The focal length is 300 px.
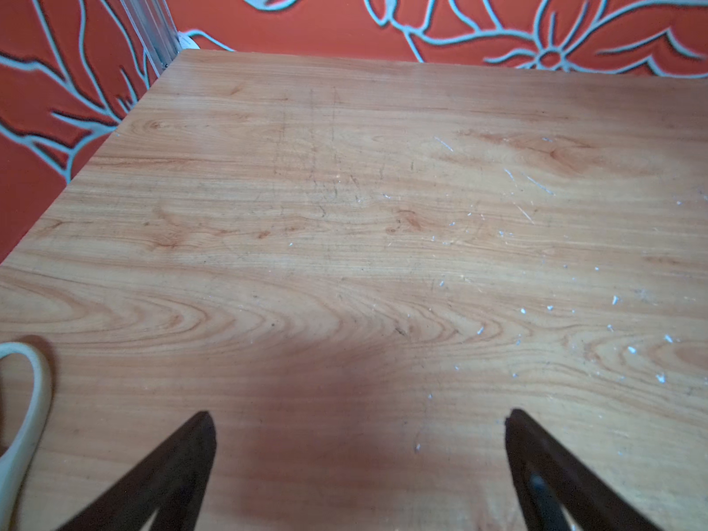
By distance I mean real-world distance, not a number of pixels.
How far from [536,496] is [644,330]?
0.18 m

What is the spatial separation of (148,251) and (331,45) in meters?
0.32

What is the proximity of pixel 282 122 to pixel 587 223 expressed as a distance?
0.29m

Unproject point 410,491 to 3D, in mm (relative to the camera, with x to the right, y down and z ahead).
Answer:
(27, 102, 145)

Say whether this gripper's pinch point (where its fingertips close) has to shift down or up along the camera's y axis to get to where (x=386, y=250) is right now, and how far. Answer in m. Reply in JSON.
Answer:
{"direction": "up", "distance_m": 0.058}

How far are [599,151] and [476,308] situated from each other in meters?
0.22

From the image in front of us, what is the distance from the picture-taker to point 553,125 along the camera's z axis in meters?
0.30

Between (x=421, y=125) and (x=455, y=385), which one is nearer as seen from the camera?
(x=455, y=385)

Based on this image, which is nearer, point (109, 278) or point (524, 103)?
point (109, 278)

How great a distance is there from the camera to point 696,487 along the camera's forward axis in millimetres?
146

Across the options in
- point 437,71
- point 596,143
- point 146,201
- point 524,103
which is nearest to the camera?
point 146,201

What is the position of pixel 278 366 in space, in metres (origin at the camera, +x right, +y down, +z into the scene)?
(-0.044, 0.055, 0.176)

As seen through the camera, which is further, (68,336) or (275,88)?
(275,88)

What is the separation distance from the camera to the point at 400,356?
17.9 centimetres

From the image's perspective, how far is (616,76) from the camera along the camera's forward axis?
35.3cm

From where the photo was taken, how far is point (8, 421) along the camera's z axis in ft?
0.52

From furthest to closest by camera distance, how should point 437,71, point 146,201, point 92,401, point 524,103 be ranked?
1. point 437,71
2. point 524,103
3. point 146,201
4. point 92,401

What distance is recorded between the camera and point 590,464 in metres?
0.15

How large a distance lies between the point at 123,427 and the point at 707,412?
31.5 centimetres

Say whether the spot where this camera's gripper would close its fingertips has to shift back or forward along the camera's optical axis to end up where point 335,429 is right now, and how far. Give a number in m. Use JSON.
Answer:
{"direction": "forward", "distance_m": 0.062}

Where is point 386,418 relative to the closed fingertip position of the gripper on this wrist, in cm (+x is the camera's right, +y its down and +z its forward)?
(1.7, 2.9, 6.5)

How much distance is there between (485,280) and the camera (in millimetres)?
206

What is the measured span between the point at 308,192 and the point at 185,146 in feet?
0.46

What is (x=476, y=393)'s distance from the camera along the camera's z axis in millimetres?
168

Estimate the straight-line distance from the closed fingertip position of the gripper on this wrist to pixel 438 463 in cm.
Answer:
8.2

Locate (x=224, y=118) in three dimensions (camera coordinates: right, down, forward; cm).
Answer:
(-13.7, -14.6, 31.0)

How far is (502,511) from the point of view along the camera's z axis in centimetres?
14.2
